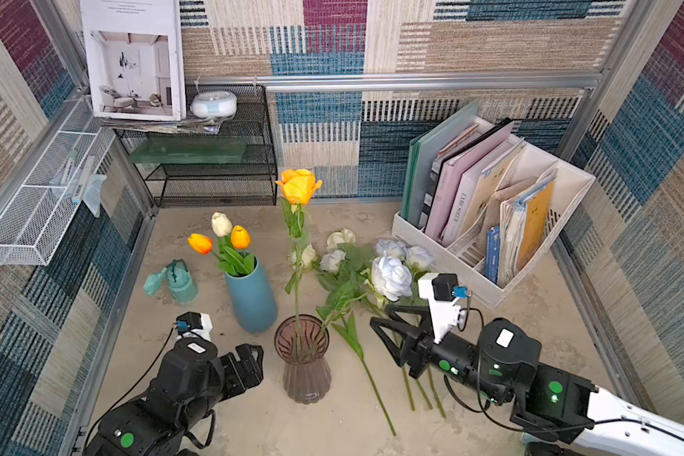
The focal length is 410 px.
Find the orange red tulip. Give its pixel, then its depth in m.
(203, 244), 0.743 m
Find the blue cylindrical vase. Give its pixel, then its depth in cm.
(250, 292), 81.3 cm
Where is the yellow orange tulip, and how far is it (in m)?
(240, 238), 0.722 m
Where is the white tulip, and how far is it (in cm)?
(221, 225), 74.6 cm
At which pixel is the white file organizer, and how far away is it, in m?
(486, 208), 1.008 m
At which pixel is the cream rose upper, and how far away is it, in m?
(345, 236), 1.091 m
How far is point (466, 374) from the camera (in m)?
0.56
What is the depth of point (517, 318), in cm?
98.2
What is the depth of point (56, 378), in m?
0.85
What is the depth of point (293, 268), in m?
1.06
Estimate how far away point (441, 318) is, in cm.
56.2
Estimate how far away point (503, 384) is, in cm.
51.3
